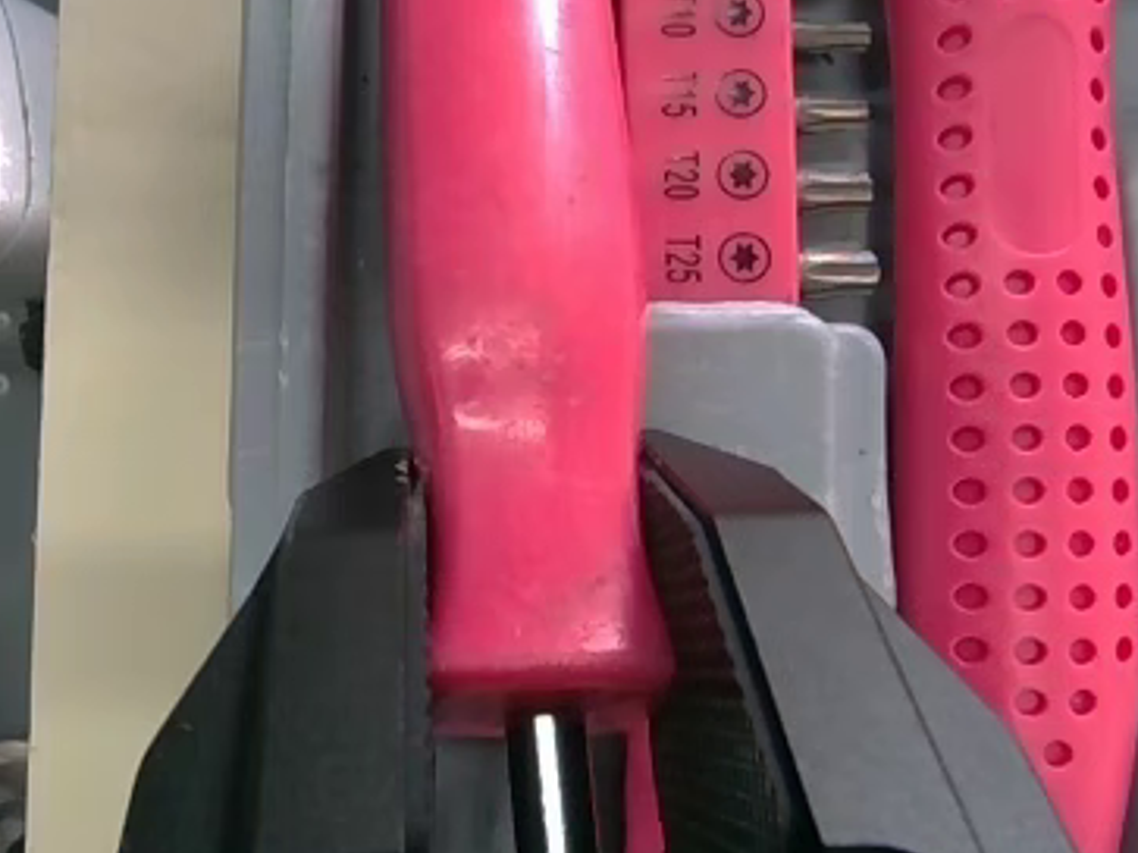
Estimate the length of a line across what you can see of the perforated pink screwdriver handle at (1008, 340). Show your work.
Actual size ~ 2.1 cm
Edge pixels: (893, 344), (1131, 337)
Size in the image = sqrt((1131 - 893)**2 + (344 - 337)**2) = 238 px
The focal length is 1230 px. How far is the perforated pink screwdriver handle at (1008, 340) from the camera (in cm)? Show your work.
Distance = focal length * actual size / size in the image = 1230 * 2.1 / 238 = 10.9 cm
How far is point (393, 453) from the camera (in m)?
0.095
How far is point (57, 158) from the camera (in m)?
0.129
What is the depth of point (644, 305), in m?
0.102
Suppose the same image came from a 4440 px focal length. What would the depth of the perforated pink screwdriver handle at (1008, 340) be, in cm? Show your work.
Distance = focal length * actual size / size in the image = 4440 * 2.1 / 238 = 39.2 cm
